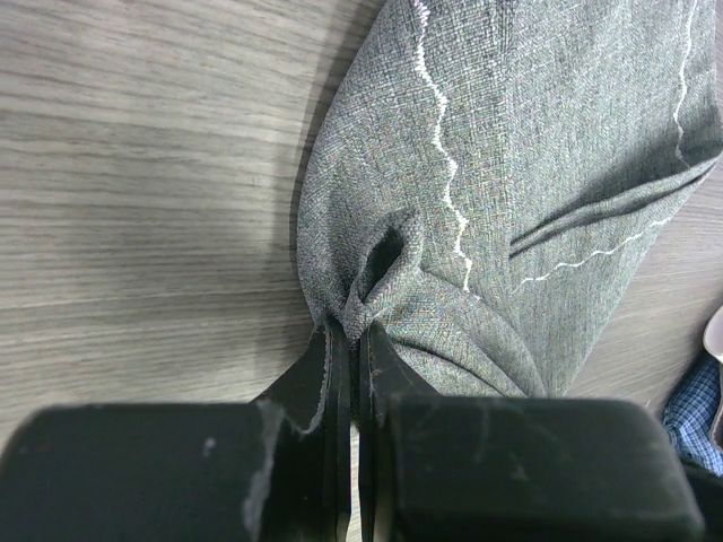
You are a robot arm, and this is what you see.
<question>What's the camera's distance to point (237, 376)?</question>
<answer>About 146 mm</answer>
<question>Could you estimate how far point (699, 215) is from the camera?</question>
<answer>About 327 mm</answer>
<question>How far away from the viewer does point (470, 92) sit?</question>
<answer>About 156 mm</answer>
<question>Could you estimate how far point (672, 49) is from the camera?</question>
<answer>About 225 mm</answer>
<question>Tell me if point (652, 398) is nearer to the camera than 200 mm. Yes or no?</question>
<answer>No</answer>
